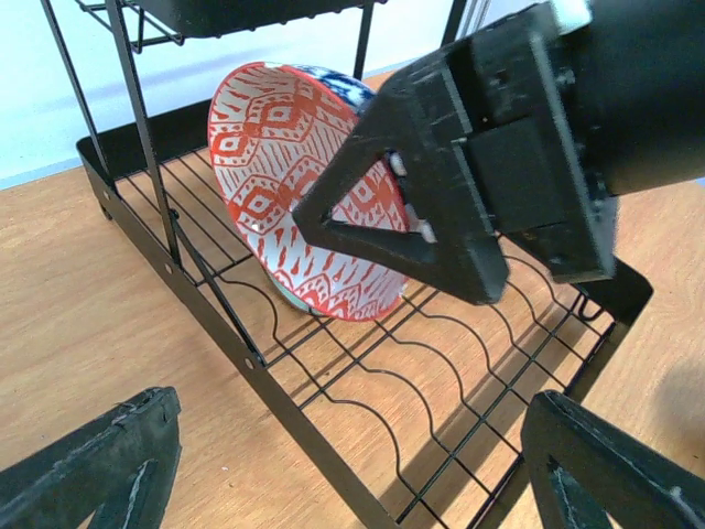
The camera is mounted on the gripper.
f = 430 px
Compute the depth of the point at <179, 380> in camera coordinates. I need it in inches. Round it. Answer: 12 inches.
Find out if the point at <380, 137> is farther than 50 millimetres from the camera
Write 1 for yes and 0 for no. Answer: 1
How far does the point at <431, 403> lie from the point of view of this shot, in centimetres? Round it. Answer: 32 centimetres.
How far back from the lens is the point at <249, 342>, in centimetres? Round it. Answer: 28 centimetres.
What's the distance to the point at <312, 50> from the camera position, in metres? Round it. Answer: 0.56 metres.
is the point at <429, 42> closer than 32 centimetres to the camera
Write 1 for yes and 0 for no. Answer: 0
